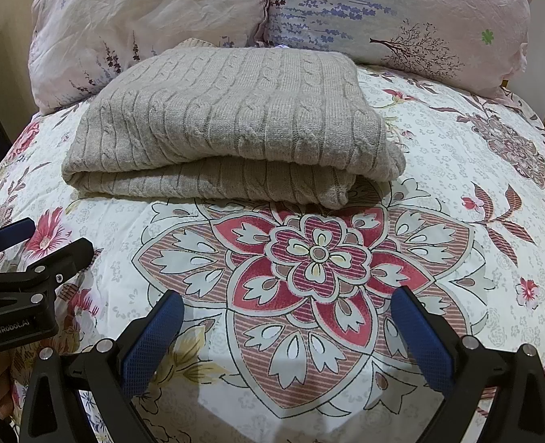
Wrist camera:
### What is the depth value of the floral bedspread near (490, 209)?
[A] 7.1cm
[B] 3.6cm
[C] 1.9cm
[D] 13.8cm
[D]

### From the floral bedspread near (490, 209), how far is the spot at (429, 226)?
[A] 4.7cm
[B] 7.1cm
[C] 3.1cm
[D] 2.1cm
[B]

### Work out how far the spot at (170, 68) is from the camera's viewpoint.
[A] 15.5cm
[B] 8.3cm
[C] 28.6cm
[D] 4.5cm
[A]

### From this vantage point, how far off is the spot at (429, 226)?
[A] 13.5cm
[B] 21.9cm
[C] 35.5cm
[A]

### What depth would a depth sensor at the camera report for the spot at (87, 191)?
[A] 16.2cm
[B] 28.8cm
[A]

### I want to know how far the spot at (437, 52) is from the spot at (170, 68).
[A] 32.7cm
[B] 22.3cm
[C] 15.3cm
[A]

